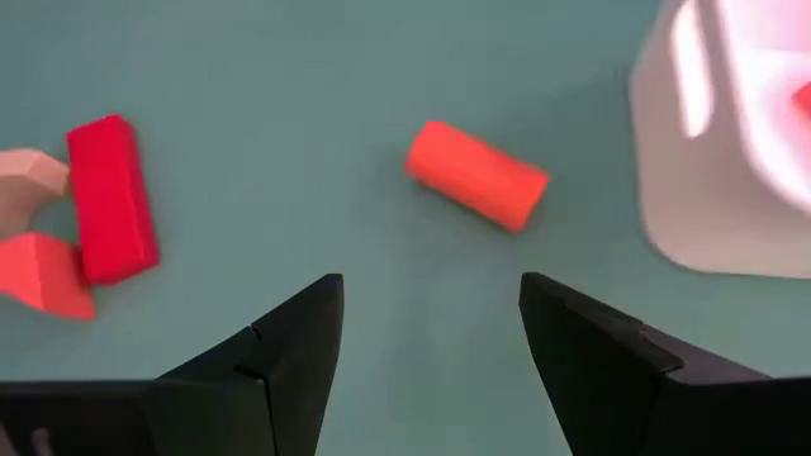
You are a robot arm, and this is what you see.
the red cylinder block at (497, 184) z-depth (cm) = 18
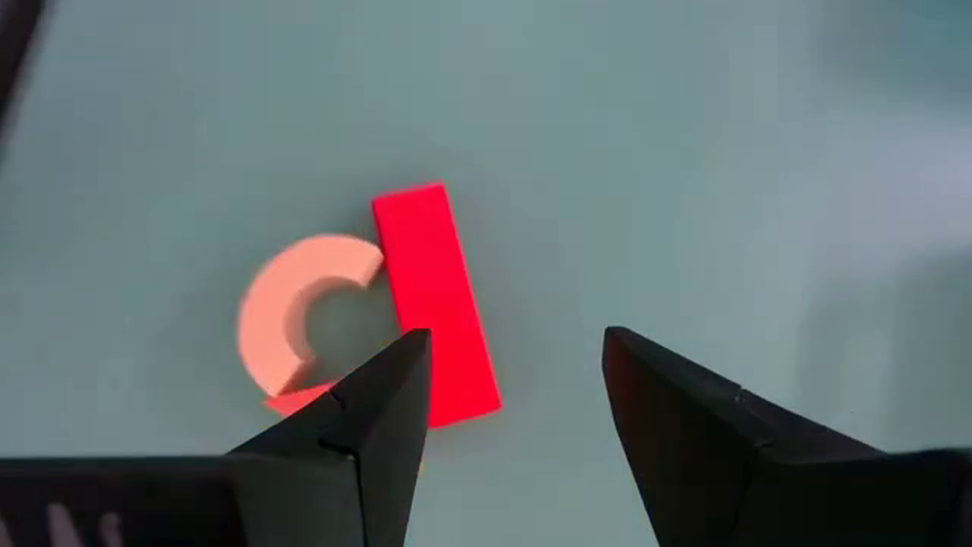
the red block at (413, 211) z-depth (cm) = 19
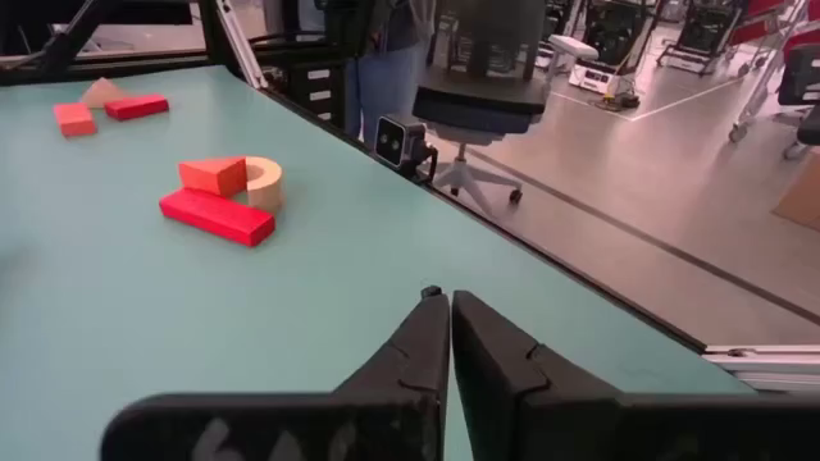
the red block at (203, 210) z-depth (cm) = 33
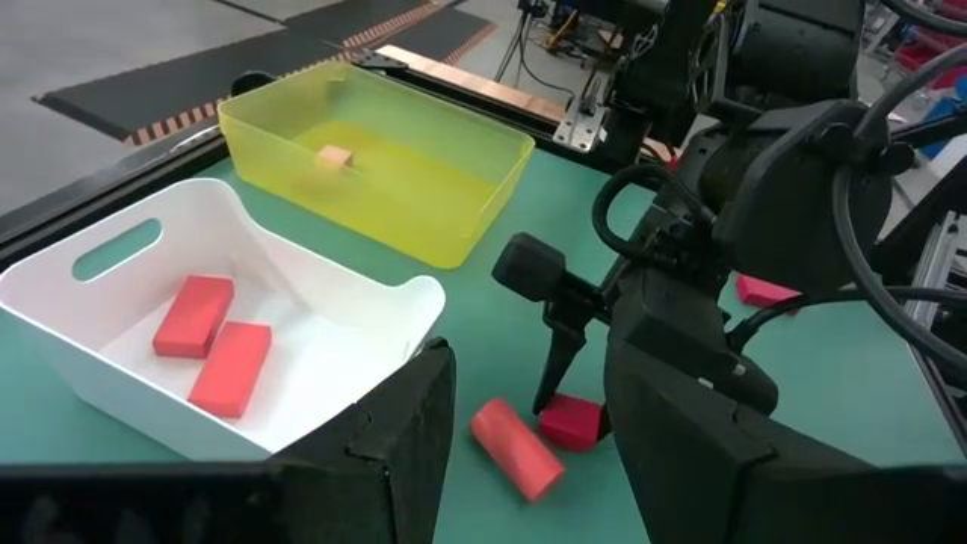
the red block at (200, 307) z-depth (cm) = 33
